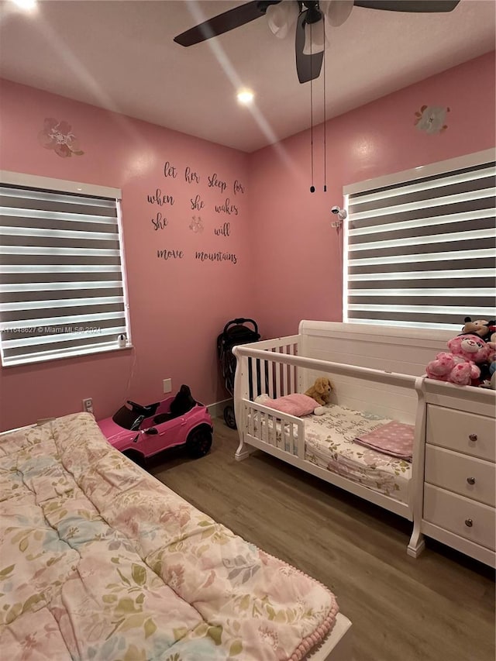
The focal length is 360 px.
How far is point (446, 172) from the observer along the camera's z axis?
7.68 ft

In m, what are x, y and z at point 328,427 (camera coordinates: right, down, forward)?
(0.53, 0.64, 2.38)

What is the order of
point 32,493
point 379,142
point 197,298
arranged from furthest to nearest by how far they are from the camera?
point 197,298 → point 379,142 → point 32,493

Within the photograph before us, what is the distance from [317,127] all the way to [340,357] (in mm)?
1932

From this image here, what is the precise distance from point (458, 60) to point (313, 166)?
3.85 ft

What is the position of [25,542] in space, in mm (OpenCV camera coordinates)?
(-700, 669, 1129)

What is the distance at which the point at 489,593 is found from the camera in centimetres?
151

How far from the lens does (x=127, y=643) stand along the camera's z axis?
78 centimetres

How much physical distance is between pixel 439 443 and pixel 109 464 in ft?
4.88

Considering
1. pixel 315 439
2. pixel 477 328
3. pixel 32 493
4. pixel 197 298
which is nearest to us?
pixel 32 493

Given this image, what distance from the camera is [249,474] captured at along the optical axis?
251 cm

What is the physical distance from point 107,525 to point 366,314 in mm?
2320

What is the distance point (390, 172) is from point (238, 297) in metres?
1.77

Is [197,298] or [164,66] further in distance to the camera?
[197,298]

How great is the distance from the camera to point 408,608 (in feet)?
4.79

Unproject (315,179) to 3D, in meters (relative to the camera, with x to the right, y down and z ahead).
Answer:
(0.58, -1.29, 3.07)

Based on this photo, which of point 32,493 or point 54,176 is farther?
point 54,176

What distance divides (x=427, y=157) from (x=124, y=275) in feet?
7.76

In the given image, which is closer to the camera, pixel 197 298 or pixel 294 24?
pixel 294 24

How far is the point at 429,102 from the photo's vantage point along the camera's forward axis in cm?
236

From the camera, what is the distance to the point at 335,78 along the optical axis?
7.68 ft

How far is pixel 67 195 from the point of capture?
258 centimetres

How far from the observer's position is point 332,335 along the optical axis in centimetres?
293
